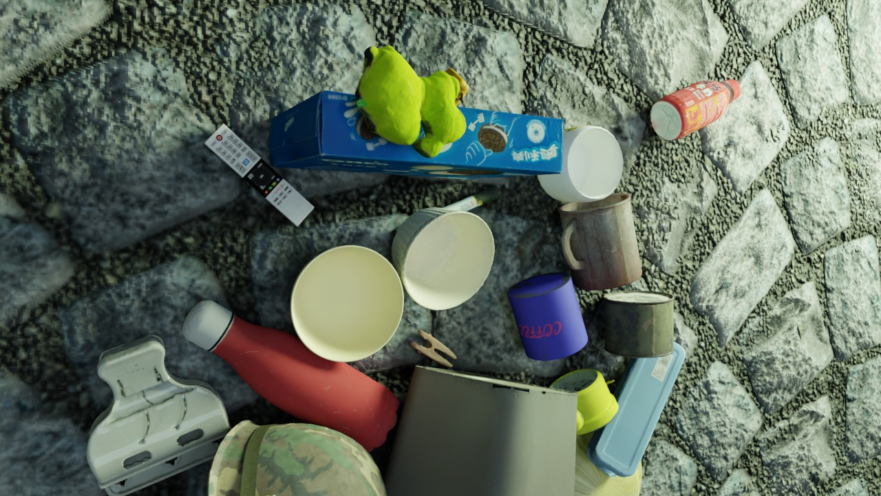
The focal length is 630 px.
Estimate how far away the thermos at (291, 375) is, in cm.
65.2
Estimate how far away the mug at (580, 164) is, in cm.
78.8
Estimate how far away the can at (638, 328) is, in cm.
84.0
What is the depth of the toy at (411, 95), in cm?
49.9
